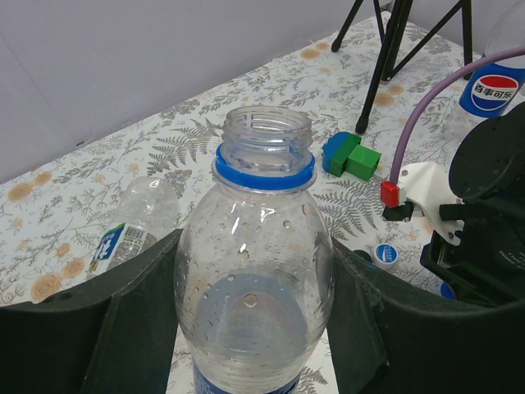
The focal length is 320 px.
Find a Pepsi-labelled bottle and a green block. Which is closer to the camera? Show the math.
Pepsi-labelled bottle: pixel (495, 84), depth ≈ 40.5 cm
Green block: pixel (363, 159), depth ≈ 46.3 cm
Comparison: 40.5 < 46.3
Closer: Pepsi-labelled bottle
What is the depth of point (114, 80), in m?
0.551
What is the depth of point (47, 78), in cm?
49.2
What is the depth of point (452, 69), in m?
0.612
